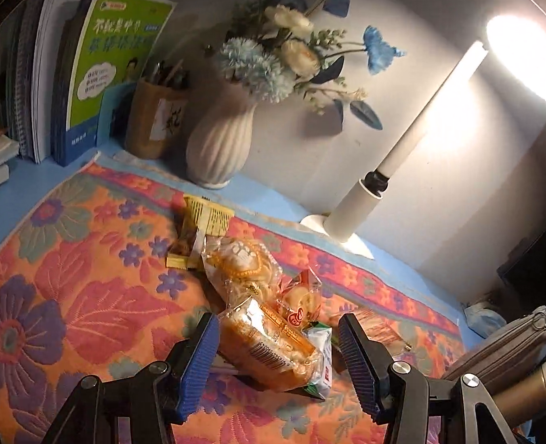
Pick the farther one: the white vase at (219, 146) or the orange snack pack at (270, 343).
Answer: white vase
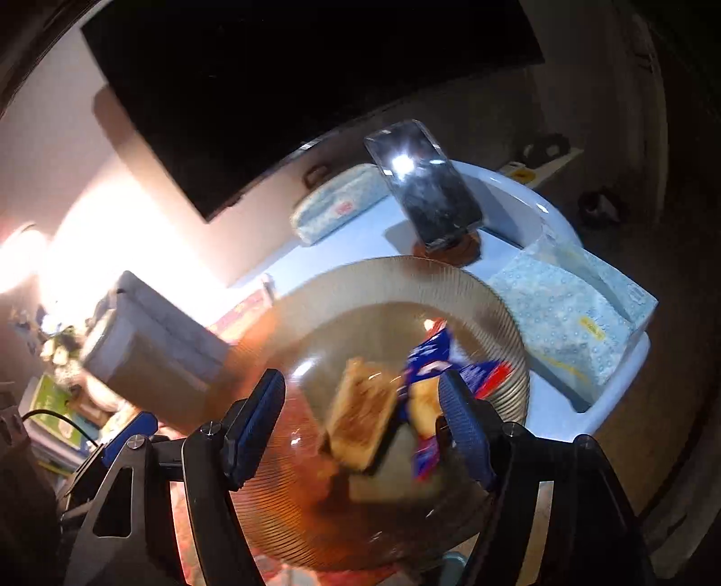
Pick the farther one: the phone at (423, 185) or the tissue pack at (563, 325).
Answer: phone
